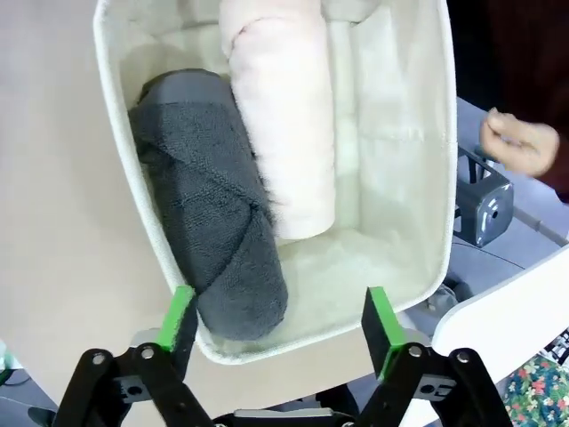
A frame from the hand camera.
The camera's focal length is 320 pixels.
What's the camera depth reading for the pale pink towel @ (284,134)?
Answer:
9.1 inches
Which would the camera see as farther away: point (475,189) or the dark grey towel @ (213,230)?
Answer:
point (475,189)
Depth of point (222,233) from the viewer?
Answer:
8.6 inches
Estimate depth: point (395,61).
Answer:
9.7 inches
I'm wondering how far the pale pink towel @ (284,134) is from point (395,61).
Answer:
4.8 inches
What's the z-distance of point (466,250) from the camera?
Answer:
64.4 inches
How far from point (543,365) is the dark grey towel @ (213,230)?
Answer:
64.5 inches
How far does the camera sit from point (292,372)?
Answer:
18.0 inches
